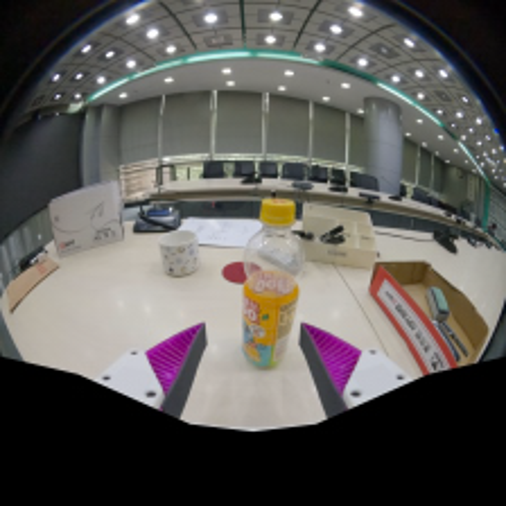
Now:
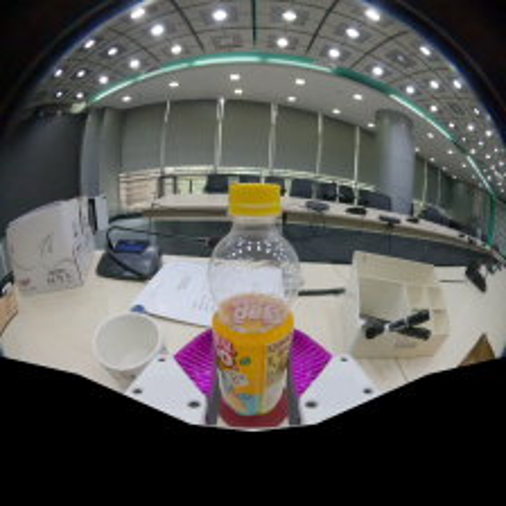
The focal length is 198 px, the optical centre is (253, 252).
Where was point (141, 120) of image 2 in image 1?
[137, 114]
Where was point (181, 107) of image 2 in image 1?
[176, 100]
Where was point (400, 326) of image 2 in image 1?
[326, 237]
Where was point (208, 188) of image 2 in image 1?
[205, 174]
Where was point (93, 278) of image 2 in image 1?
[131, 235]
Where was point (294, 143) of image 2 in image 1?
[286, 129]
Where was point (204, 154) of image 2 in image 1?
[200, 143]
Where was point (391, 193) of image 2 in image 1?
[379, 174]
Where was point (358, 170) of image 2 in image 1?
[348, 154]
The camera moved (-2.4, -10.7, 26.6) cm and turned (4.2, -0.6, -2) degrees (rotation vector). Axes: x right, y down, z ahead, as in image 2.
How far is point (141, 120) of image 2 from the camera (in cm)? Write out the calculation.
Same point in image 1: (137, 114)
Lens distortion: too large to triangulate
Depth ≈ 362.7 cm
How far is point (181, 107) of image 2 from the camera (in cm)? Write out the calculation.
Same point in image 1: (176, 100)
Lens distortion: too large to triangulate
Depth ≈ 374.7 cm
